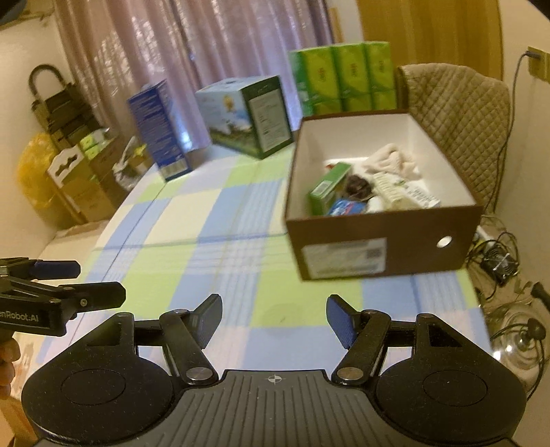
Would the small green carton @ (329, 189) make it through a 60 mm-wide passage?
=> yes
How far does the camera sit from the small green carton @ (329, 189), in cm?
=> Maybe 41.4 cm.
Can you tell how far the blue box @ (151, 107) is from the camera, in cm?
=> Estimated at 56.3 cm.
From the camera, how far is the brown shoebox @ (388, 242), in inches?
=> Close to 11.4 in.
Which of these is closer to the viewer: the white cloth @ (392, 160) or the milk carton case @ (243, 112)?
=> The white cloth sits closer.
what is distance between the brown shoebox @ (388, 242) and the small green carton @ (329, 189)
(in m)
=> They're about 0.158 m apart.
